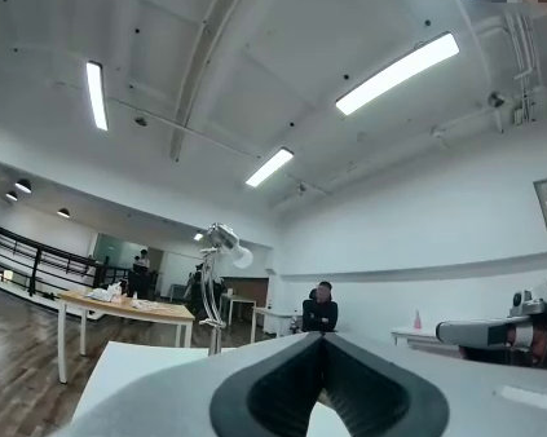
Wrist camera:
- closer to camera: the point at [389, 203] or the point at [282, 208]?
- the point at [389, 203]
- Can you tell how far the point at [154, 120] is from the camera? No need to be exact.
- roughly 11 ft
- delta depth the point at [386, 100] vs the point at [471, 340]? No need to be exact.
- roughly 6 ft
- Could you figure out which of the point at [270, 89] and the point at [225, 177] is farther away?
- the point at [225, 177]
